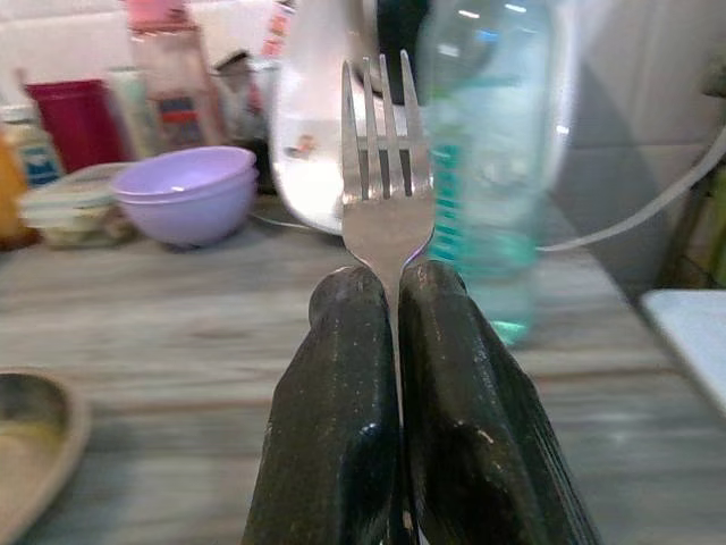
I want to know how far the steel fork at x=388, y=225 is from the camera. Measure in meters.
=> About 0.116 m from the camera.
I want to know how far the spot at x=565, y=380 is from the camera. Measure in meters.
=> About 0.262 m from the camera.
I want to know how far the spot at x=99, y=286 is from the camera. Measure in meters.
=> About 0.424 m from the camera.
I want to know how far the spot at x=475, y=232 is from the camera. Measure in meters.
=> About 0.250 m from the camera.
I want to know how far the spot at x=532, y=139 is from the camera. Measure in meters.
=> About 0.231 m from the camera.
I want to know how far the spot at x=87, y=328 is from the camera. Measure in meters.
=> About 0.356 m from the camera.
